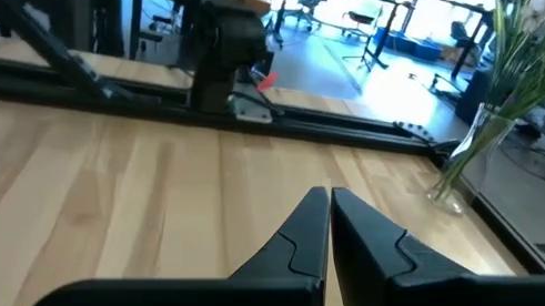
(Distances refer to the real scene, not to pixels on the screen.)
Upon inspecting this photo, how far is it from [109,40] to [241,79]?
5.189 ft

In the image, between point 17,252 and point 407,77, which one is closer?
point 17,252

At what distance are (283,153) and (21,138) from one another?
0.965ft

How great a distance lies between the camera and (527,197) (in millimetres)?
2375

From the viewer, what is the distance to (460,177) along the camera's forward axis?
1.504ft

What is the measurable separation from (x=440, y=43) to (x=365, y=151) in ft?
15.641

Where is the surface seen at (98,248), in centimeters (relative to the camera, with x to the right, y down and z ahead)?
(-13.9, 7.7, 30.3)

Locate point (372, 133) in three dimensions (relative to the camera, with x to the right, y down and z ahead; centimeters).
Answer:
(16.3, -3.2, 57.4)

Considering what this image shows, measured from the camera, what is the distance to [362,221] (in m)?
0.080

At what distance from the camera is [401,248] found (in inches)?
2.62

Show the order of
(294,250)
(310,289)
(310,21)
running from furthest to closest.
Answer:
(310,21), (294,250), (310,289)

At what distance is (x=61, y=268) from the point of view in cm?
28.1

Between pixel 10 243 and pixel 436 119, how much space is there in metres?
3.325

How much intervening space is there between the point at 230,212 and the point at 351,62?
388.7 centimetres

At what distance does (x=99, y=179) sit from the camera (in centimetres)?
36.9

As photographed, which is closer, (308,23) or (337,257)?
(337,257)

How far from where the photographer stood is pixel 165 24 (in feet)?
9.790

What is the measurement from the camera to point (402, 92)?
3551mm

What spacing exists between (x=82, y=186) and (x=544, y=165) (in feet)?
11.555

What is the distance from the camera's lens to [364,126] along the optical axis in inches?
23.28

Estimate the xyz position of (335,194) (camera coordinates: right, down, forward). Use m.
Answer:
(0.017, 0.011, 0.098)

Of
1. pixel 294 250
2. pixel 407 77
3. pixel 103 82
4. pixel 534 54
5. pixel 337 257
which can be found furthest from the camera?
pixel 407 77

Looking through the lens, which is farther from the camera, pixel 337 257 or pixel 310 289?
pixel 337 257
